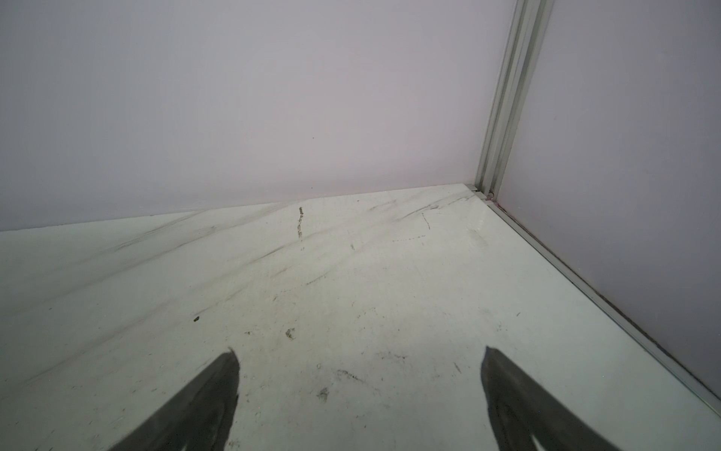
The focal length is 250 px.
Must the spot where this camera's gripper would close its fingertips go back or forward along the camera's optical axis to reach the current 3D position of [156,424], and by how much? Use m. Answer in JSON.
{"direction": "back", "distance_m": 0.031}

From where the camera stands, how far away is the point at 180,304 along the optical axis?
0.807ft

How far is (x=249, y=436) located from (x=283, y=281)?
0.413ft

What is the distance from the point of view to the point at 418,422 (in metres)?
0.167

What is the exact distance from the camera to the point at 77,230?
0.346 m

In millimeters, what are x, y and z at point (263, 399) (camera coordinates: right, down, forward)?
(-66, 121, 180)

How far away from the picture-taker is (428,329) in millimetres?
220

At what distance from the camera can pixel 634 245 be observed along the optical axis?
266 millimetres

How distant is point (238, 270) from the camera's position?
28.1cm

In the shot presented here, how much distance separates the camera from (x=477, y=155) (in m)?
0.451

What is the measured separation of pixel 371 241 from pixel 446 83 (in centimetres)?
25.3

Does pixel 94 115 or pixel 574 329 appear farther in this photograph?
pixel 94 115

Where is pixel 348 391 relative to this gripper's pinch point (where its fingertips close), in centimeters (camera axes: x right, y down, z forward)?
(-0.5, 6.7, 8.8)

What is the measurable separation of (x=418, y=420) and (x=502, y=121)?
40.6 centimetres

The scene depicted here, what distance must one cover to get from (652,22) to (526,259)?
233 millimetres

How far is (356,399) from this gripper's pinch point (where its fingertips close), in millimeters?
109

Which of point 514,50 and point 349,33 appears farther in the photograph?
point 514,50

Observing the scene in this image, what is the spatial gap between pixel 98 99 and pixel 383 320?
1.404ft

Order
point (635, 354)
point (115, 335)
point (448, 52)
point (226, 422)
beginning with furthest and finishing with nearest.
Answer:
point (448, 52) > point (115, 335) > point (635, 354) > point (226, 422)

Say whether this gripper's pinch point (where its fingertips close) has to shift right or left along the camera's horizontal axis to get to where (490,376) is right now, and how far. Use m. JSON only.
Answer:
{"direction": "right", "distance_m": 0.048}

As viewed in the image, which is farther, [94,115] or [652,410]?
[94,115]

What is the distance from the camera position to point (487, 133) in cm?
42.7

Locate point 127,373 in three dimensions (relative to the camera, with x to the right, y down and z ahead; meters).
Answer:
(-0.177, 0.112, 0.195)

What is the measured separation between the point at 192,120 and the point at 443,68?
0.361 m

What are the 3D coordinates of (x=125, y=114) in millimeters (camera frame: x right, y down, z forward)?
(-303, -128, 332)

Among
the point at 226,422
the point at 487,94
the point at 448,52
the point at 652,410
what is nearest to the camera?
the point at 226,422

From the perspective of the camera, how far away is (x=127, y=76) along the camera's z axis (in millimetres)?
312
